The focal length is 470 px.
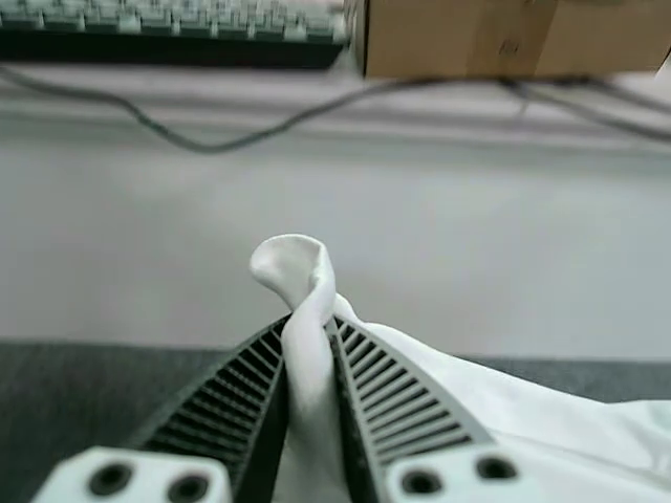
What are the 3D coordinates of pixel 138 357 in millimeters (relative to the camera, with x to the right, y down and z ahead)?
(-176, 95, 427)

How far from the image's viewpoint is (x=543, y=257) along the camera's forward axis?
1.258ft

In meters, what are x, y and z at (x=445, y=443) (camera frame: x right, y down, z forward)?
(0.019, 0.033, 0.081)

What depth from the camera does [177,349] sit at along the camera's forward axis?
0.437 metres

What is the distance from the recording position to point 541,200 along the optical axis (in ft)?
1.147

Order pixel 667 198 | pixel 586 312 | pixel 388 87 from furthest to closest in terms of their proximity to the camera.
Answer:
pixel 586 312, pixel 667 198, pixel 388 87

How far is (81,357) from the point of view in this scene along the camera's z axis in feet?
1.385

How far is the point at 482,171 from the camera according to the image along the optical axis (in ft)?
1.093

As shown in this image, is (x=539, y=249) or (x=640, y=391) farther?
(x=640, y=391)

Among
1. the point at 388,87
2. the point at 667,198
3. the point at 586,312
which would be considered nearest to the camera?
the point at 388,87

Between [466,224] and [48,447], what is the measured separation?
14.13 inches

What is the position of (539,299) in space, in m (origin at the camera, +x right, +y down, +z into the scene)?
(0.177, 0.041, 0.413)

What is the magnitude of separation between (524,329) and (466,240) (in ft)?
0.414

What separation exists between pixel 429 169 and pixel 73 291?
30.7cm

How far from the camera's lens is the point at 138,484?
6.9cm

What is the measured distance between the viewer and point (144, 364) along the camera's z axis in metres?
0.423

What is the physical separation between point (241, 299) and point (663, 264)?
352mm

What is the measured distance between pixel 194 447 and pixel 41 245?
1.160ft

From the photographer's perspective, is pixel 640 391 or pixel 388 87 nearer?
pixel 388 87

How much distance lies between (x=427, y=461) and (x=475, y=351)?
40.6 centimetres

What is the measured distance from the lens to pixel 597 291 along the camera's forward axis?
409 mm

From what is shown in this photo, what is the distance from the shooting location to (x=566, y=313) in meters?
0.425

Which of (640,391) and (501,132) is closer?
(501,132)
